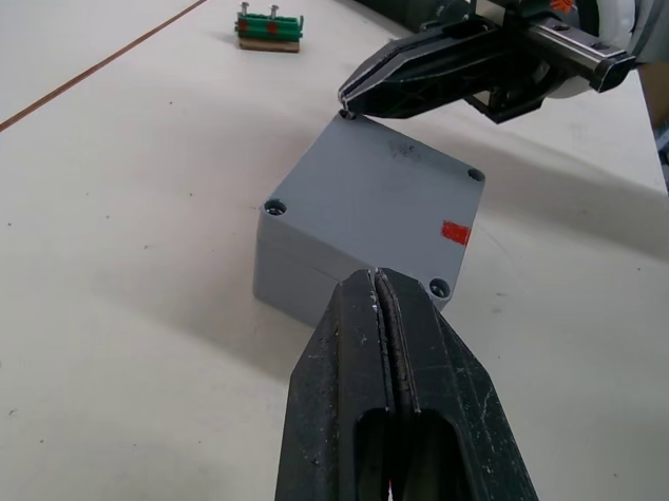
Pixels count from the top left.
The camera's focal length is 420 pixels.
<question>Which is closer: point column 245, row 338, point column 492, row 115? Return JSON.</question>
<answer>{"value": "point column 245, row 338"}</answer>
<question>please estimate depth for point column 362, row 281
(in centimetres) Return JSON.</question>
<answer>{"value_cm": 8.3}</answer>
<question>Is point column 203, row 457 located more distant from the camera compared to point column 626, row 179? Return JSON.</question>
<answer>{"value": false}</answer>
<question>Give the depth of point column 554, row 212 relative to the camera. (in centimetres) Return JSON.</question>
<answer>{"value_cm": 26.4}</answer>
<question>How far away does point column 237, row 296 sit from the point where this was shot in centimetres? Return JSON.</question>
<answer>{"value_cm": 17.7}</answer>
